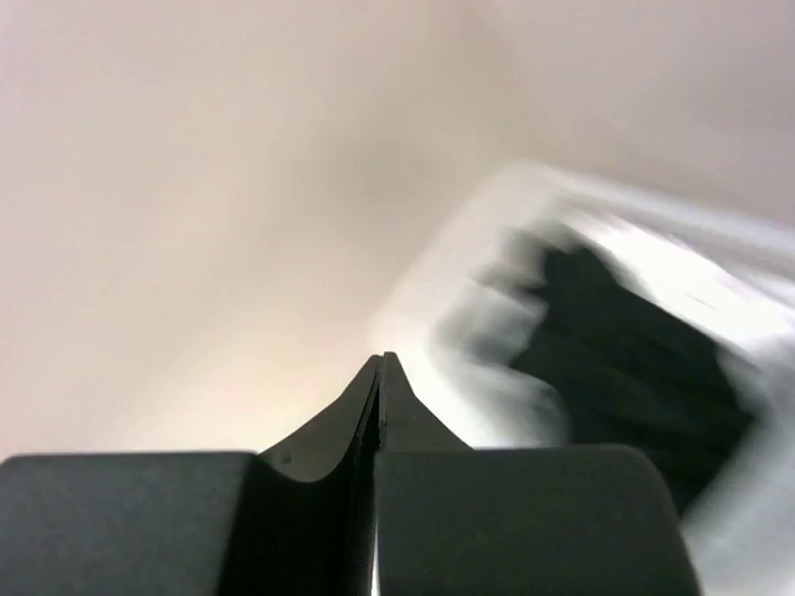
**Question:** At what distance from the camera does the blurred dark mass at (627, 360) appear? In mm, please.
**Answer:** 363 mm

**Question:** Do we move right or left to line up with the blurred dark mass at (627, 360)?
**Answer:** right

